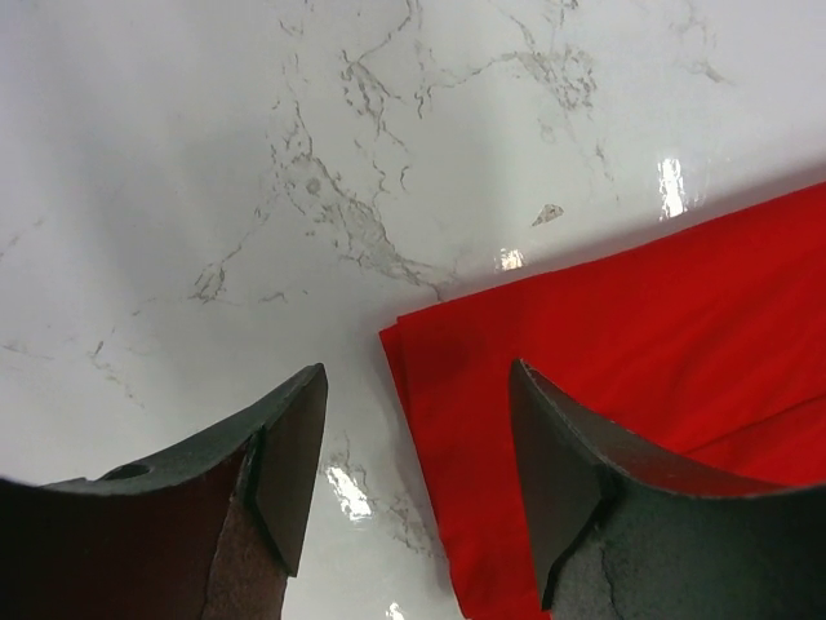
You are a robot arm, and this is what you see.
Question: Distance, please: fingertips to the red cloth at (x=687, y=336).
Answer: 11.4 cm.

